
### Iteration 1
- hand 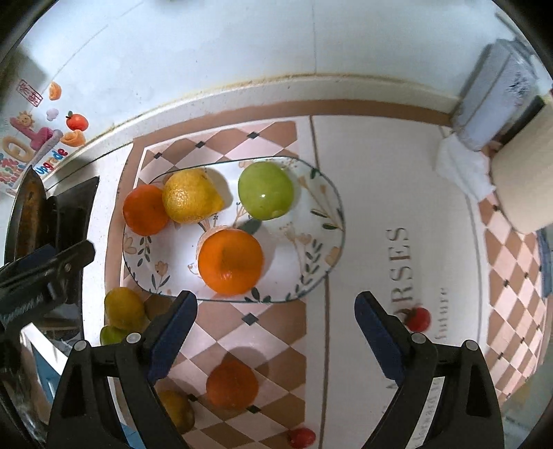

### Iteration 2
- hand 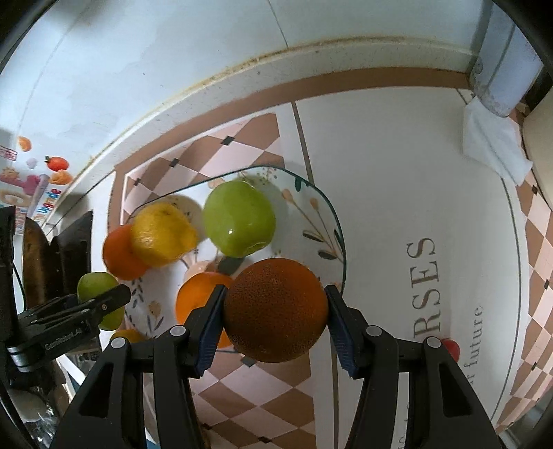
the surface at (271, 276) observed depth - 9.4 centimeters
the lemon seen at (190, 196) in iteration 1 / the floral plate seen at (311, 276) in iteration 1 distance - 14.5 centimeters
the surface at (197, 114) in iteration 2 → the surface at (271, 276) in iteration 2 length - 26.2 centimeters
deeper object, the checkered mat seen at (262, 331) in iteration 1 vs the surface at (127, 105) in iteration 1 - The surface at (127, 105) in iteration 1
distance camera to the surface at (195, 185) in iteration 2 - 19.9 centimeters
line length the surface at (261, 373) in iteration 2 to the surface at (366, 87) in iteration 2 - 33.3 centimeters
